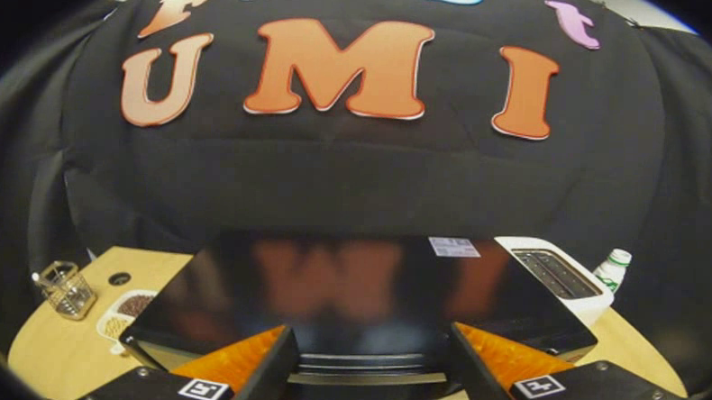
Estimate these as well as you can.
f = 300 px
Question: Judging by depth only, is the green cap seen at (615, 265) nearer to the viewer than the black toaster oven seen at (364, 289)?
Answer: No

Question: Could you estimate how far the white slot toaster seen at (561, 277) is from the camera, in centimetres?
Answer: 33.5 cm or so.

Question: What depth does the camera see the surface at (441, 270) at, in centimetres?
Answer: 27.5 cm or so.

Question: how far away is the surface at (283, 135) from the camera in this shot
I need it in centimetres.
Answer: Close to 60.8 cm.

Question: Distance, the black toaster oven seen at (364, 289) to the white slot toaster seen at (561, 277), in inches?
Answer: The distance is about 12.1 in.

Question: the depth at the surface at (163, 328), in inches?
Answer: Its depth is about 6.4 in.

